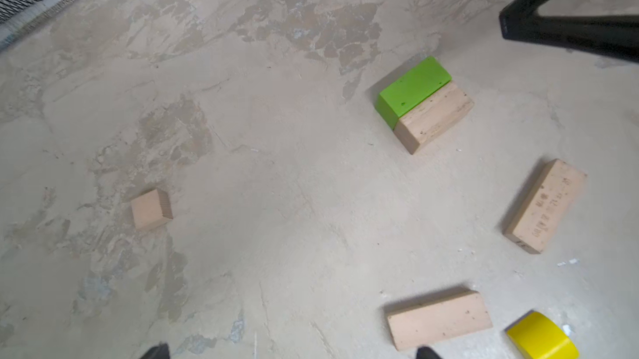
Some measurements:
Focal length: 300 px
In standard image coordinates, is the x value of the tan wood block at pixel (453, 316) less than half the image width?
no
Exchanging the small tan wooden cube at pixel (151, 205) with the tan wood block at pixel (453, 316), does the small tan wooden cube at pixel (151, 205) travel toward the image's right or left side?
right
Scanning the gripper left-to-right across the camera view, does it line up with the green block at pixel (426, 77) after or before crossing where it is now?
after
Which is horizontally closer to the left edge of the image, the small tan wooden cube at pixel (151, 205) or the green block at pixel (426, 77)?
the small tan wooden cube
Reading the picture downward from its upper edge, which comes last, the green block at pixel (426, 77) or the small tan wooden cube at pixel (151, 205)?
the small tan wooden cube
